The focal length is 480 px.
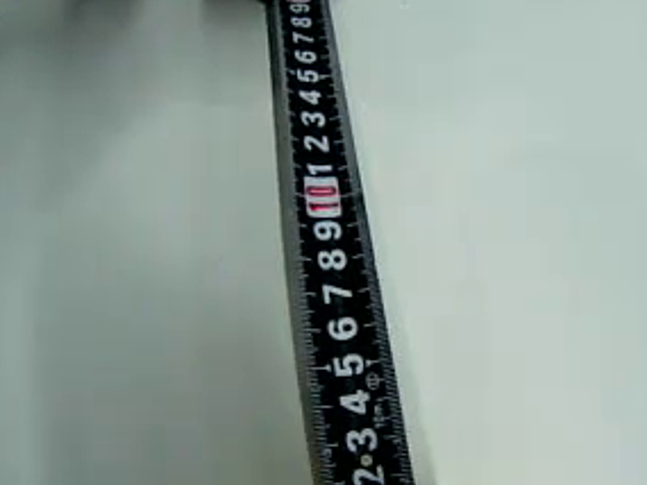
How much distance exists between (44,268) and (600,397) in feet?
0.63

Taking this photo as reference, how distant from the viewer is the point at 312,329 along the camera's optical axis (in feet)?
0.40

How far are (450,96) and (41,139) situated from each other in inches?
6.55

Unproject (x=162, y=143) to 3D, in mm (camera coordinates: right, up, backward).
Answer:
(-59, 37, -168)

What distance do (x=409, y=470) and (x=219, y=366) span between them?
0.06m

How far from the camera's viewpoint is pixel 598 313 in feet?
0.43

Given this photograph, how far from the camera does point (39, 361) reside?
0.14 meters

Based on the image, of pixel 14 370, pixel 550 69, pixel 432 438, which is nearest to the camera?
pixel 432 438

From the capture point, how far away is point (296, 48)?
0.524 ft

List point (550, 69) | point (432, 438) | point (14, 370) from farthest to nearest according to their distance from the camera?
point (550, 69)
point (14, 370)
point (432, 438)

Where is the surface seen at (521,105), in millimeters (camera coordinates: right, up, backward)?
(70, 51, -159)

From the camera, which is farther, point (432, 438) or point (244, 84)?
point (244, 84)

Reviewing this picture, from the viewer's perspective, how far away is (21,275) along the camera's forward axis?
156 mm

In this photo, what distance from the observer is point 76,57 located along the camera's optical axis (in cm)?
19.5

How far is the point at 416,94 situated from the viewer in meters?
0.16

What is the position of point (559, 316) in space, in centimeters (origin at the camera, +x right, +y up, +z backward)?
(7.1, -2.1, -13.1)

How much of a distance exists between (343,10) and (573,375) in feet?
0.53

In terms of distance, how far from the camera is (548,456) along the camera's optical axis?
117mm

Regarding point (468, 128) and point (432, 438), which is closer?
point (432, 438)

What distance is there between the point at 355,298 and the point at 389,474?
4.6cm

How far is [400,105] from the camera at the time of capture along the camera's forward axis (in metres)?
0.16

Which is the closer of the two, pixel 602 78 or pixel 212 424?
pixel 212 424

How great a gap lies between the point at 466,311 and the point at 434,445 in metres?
0.04
